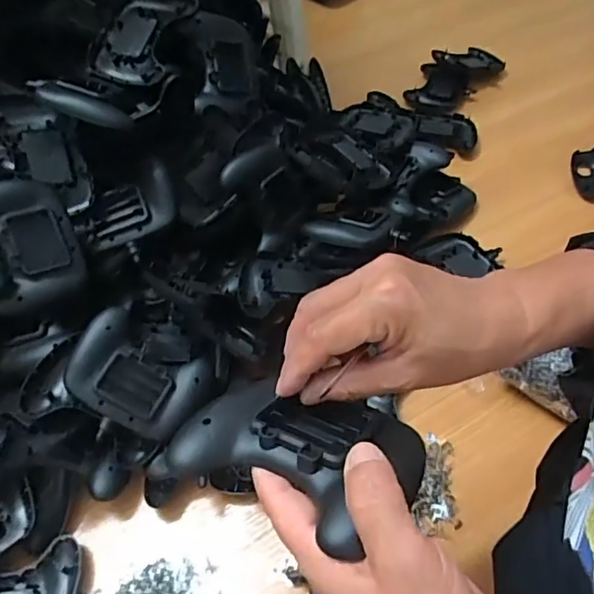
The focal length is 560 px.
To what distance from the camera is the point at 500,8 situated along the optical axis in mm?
1068

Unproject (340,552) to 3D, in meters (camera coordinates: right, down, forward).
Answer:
(0.019, 0.107, 0.234)

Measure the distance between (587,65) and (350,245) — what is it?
0.69 meters

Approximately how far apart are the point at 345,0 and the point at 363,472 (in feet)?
3.72

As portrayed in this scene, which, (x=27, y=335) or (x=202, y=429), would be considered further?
(x=27, y=335)

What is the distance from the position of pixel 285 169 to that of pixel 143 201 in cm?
15.7

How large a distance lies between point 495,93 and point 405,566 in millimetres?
898

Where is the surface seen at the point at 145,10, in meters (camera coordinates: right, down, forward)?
(-0.155, -0.299, 0.615)

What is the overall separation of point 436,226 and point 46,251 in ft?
1.46

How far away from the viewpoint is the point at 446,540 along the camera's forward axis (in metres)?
0.49

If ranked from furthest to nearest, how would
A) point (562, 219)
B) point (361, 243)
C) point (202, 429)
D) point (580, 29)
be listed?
point (580, 29), point (562, 219), point (361, 243), point (202, 429)

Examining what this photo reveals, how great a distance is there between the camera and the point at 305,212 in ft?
2.11

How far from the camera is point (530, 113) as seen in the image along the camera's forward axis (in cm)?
90.7

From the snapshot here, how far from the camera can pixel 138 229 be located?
0.59m

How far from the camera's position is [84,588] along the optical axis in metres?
0.51

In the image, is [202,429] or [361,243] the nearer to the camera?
[202,429]

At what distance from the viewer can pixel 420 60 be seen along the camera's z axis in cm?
100.5

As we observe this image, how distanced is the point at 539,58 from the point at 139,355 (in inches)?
34.68

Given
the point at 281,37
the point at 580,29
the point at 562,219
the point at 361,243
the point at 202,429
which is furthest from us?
the point at 580,29

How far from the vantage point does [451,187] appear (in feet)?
2.51

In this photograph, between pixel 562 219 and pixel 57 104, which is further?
pixel 562 219

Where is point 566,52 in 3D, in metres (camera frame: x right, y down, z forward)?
(0.494, -0.446, 0.999)

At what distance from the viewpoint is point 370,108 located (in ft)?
2.65
